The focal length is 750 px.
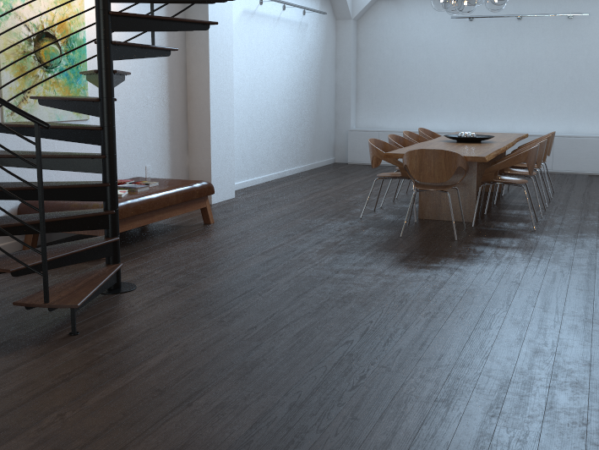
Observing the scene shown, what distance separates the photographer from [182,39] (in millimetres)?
8562

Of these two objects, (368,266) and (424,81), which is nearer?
(368,266)

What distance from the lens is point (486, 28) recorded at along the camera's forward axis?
1260cm

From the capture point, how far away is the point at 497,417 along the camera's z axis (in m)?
3.20

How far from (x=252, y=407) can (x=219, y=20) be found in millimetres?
6315

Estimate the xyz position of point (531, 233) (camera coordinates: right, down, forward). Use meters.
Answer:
(2.23, 0.09, 7.15)

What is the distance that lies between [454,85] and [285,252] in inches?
302

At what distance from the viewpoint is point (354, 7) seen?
13.1m

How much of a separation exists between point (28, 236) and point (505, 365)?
4.27 m

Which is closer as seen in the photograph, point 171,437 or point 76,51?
point 171,437

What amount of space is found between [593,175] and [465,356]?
29.3ft

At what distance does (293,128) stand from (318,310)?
739 cm

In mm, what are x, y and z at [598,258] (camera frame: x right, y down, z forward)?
(2470, 276, 6133)

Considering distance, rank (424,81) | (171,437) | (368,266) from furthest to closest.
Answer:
(424,81), (368,266), (171,437)

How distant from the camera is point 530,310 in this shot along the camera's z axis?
4.72m

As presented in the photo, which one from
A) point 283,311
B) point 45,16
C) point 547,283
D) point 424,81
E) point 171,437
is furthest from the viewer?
point 424,81

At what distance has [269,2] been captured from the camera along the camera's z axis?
1063cm

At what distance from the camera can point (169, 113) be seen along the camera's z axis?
8432 millimetres

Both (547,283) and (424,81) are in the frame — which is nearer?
(547,283)

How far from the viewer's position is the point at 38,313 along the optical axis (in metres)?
4.66

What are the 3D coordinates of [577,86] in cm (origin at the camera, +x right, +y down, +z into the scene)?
(459, -228, 1221)

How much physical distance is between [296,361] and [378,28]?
10444 mm

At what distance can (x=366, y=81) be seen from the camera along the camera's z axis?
533 inches
